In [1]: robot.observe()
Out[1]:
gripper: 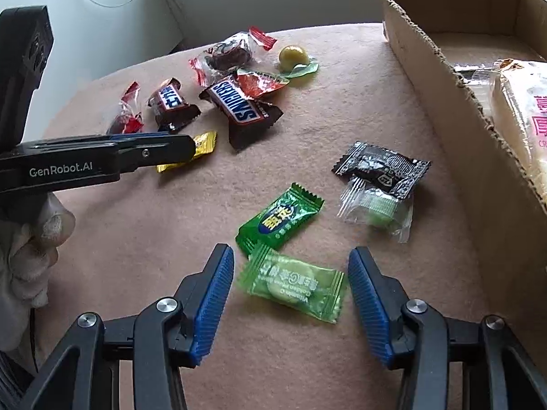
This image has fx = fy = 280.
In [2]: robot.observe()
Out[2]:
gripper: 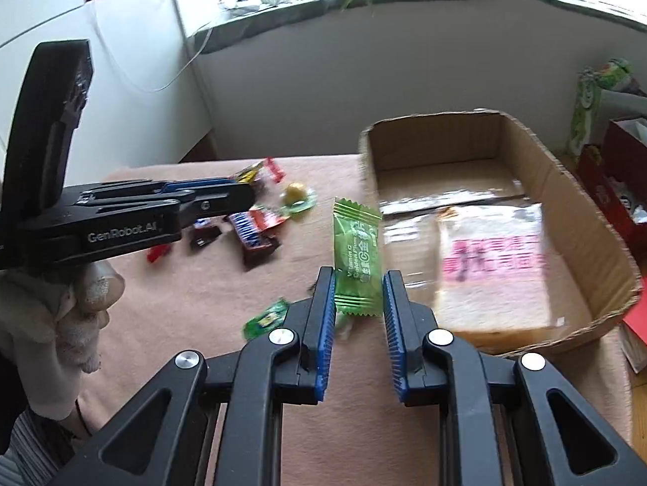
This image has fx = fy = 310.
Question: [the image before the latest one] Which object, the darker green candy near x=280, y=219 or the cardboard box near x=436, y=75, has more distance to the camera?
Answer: darker green candy

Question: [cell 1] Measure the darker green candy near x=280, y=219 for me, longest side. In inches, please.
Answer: 1.9

